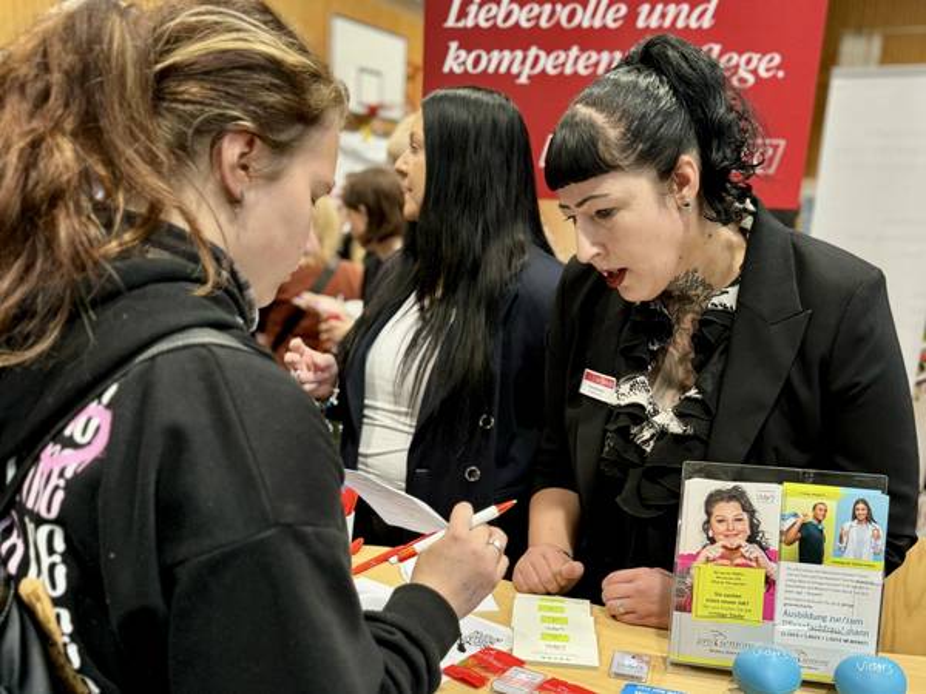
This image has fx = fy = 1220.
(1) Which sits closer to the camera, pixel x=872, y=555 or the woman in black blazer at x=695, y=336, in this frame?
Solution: pixel x=872, y=555
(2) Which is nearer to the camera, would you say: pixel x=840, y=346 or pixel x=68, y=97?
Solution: pixel x=68, y=97
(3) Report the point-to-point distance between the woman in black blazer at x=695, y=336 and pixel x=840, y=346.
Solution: 0.17m
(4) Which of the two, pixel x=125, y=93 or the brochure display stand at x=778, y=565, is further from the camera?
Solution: the brochure display stand at x=778, y=565
